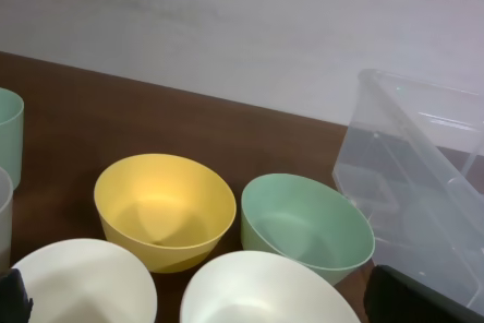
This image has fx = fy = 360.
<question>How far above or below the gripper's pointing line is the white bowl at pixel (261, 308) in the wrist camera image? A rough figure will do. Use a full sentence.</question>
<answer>The up/down move of the end effector in its own frame that lines it up with the white bowl at pixel (261, 308) is 148 mm down.</answer>
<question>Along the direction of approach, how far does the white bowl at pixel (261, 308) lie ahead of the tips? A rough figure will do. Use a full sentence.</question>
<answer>Along where the gripper points, the separation between its tips and the white bowl at pixel (261, 308) is 123 mm.</answer>
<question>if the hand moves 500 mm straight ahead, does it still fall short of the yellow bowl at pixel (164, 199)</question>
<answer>No.</answer>
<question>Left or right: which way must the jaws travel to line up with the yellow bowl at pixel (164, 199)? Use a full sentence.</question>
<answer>Relative to the gripper, the yellow bowl at pixel (164, 199) is on the left.</answer>
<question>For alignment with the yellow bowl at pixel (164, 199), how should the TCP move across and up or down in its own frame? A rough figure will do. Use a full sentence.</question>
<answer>The in-plane displacement from the gripper axis to the yellow bowl at pixel (164, 199) amounts to 37 mm left and 120 mm down.</answer>
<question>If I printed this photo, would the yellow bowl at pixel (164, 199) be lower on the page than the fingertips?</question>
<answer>No.</answer>
